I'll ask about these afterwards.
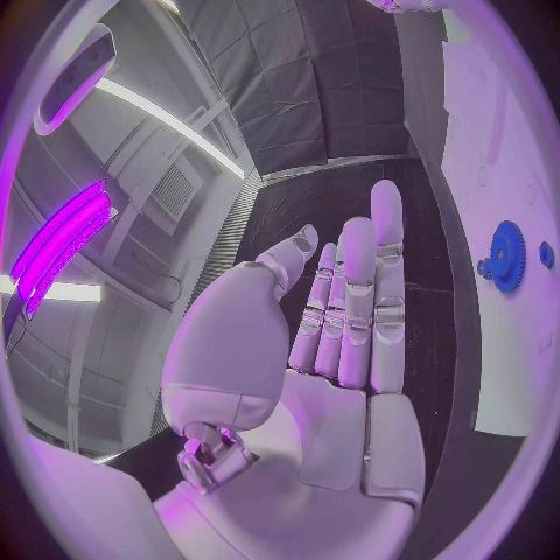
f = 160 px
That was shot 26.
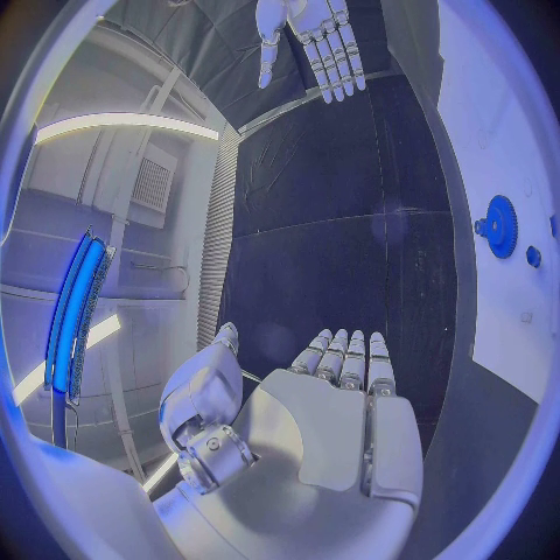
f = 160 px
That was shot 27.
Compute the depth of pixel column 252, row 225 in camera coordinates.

approx. 981 mm

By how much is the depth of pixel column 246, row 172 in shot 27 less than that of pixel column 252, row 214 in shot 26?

202 mm

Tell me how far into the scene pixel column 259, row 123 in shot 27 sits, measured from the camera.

approx. 1038 mm

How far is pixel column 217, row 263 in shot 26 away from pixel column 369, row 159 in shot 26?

approx. 1328 mm

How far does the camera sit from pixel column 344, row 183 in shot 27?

approx. 698 mm

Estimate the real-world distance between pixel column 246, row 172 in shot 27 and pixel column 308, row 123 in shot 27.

approx. 518 mm

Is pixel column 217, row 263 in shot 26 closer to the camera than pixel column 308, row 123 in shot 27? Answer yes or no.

no

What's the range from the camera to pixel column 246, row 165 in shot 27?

approx. 1063 mm

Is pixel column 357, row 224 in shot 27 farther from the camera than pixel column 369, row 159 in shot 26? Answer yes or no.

no

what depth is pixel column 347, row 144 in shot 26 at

approx. 899 mm

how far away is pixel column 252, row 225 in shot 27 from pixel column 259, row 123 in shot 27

approx. 738 mm

